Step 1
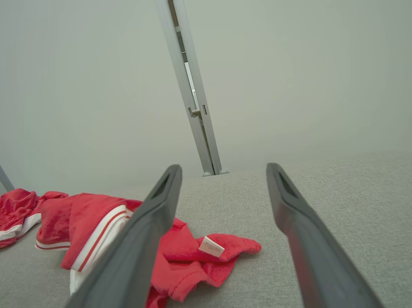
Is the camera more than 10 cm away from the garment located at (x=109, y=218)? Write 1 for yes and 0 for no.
1

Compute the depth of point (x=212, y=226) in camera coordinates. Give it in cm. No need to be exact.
around 34 cm

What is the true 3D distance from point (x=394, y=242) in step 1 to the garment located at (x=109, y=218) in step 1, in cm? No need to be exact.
around 36 cm

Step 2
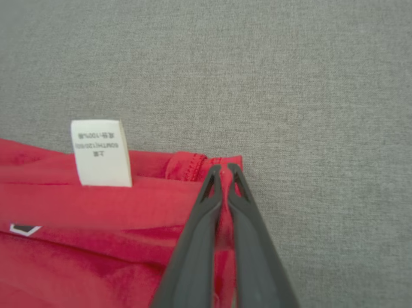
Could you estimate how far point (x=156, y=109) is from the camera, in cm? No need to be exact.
around 16 cm

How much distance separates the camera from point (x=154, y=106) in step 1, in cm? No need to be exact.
around 79 cm

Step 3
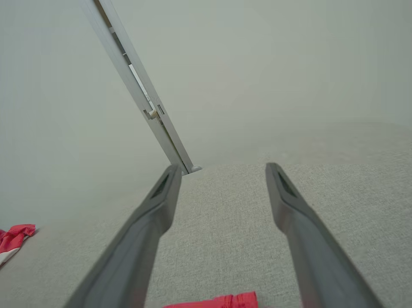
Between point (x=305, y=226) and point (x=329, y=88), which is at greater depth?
point (x=329, y=88)

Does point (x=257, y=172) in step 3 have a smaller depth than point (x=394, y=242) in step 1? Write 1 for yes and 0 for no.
0

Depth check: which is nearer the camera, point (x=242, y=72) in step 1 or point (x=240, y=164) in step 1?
point (x=242, y=72) in step 1

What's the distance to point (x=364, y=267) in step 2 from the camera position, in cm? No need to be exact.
around 11 cm

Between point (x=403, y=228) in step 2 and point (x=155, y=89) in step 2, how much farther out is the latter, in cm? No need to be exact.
around 5 cm

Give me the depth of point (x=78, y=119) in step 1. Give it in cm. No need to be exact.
around 86 cm

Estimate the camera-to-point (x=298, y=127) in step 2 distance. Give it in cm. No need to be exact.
around 14 cm

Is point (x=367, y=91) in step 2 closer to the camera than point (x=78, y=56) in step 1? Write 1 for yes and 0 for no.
1

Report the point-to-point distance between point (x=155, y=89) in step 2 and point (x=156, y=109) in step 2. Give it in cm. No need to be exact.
around 2 cm

